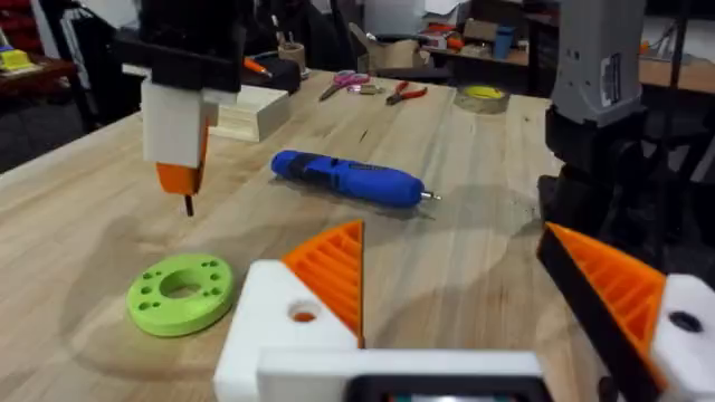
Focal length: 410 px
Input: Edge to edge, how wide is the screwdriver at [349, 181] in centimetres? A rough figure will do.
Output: 5 centimetres
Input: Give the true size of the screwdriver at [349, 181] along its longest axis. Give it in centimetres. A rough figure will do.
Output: 22 centimetres
